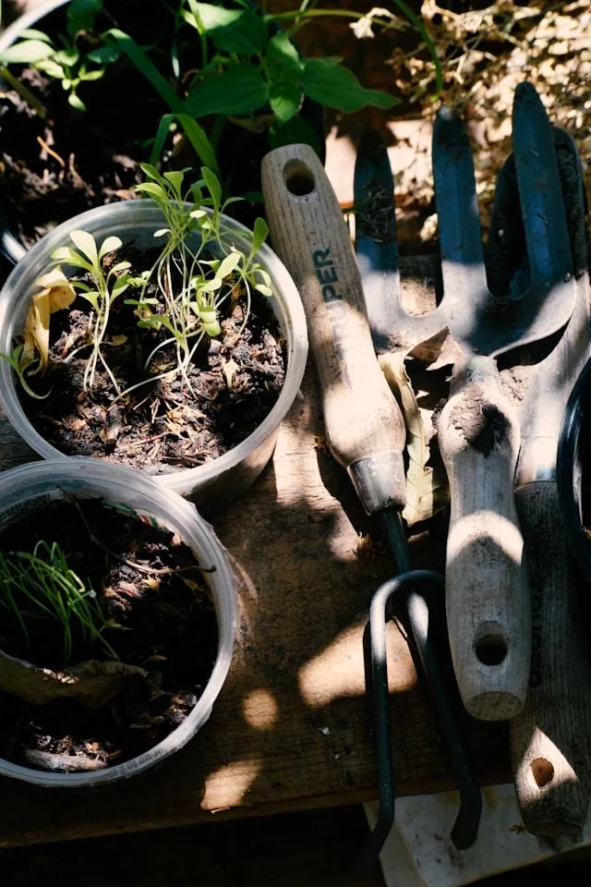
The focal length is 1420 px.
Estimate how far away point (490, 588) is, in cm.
42.7
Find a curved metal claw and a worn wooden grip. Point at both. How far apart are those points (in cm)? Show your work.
Curved metal claw: at (440, 706), depth ≈ 43.9 cm
Worn wooden grip: at (337, 322), depth ≈ 47.3 cm
Gap in the image plane ≈ 12.5 cm
Depth gap = 47.3 - 43.9 = 3.4 cm
Straight-line distance = √(gap in the image plane² + depth gap²) = √(12.5² + 3.4²) = 13.0 cm
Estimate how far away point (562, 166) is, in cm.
51.0
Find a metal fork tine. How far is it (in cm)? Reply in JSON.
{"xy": [383, 254], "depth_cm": 50.1}
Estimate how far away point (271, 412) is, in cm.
44.9
